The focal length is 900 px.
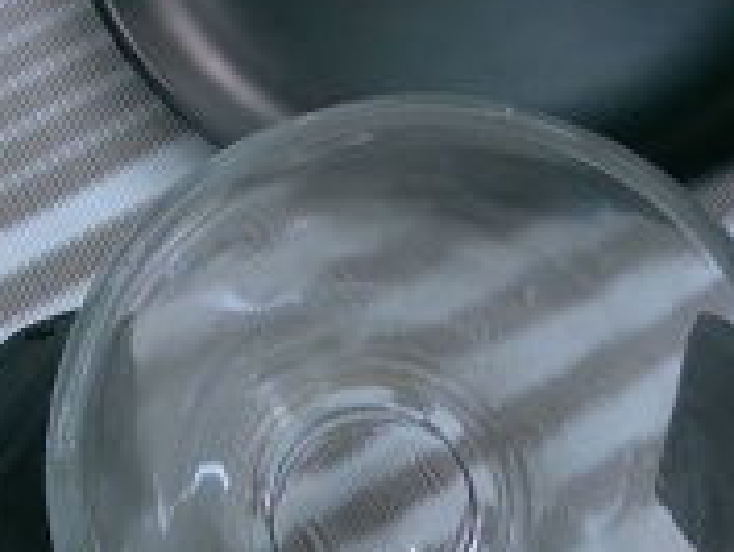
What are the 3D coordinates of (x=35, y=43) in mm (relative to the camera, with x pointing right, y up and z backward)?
(-89, 62, -241)

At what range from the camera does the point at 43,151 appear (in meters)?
0.232

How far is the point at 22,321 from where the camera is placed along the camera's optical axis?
0.219 metres

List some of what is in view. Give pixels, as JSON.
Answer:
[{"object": "glass", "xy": [420, 466]}]

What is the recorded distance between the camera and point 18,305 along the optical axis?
0.723 ft

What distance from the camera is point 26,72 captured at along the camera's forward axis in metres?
0.239

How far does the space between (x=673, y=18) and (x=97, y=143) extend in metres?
0.153

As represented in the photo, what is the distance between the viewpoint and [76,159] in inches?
9.14

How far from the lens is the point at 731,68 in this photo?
232mm

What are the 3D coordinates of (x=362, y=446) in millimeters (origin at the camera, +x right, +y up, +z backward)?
(-1, -35, -182)

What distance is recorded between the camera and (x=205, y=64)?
8.78 inches

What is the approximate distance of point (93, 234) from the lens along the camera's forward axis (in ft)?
0.743

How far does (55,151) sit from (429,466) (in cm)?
12.9
